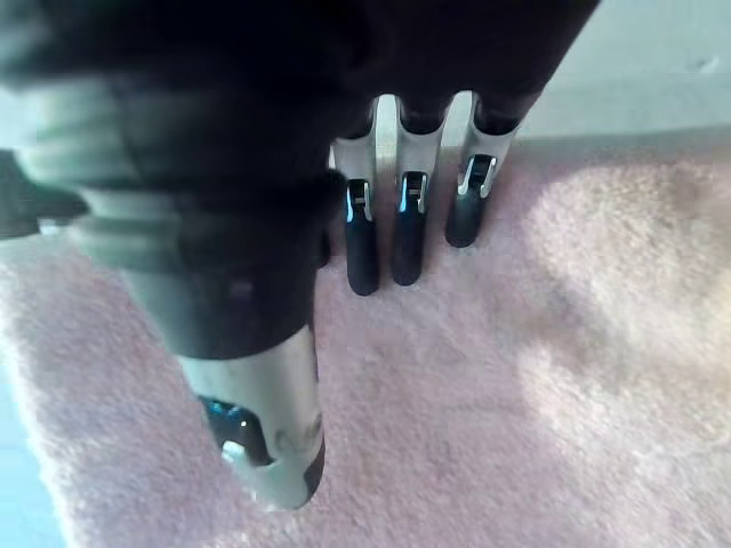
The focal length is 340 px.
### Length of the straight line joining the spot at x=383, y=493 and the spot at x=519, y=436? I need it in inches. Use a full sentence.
Taking depth into account, the spot at x=383, y=493 and the spot at x=519, y=436 are 2.4 inches apart.

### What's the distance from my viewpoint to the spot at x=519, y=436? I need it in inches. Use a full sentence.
From the lens, the spot at x=519, y=436 is about 5.5 inches away.

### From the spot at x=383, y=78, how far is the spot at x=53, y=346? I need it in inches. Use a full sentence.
The distance from the spot at x=383, y=78 to the spot at x=53, y=346 is 5.9 inches.

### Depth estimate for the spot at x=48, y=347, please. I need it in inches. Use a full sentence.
From the lens, the spot at x=48, y=347 is about 5.1 inches away.

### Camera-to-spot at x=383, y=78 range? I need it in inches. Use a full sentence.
Relative to the camera, the spot at x=383, y=78 sits at a depth of 2.5 inches.

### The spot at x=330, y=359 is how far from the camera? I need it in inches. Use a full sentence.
From where the picture was taken, the spot at x=330, y=359 is about 5.7 inches away.

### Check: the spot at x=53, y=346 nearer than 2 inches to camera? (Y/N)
N

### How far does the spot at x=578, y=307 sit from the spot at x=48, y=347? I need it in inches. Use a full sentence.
distance from the spot at x=48, y=347 to the spot at x=578, y=307 is roughly 8.3 inches

